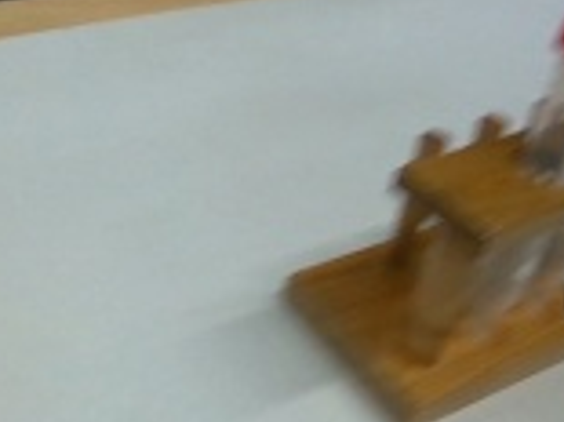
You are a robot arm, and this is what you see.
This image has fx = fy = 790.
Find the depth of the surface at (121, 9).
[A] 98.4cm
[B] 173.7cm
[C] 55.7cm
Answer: C
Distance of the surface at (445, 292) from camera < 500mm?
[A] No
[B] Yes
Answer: B
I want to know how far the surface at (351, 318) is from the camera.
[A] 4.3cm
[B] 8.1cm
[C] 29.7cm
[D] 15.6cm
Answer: C
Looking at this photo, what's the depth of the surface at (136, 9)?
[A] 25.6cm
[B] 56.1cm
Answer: B
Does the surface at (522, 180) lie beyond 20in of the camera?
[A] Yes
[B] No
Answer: B
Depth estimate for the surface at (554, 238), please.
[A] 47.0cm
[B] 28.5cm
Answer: B
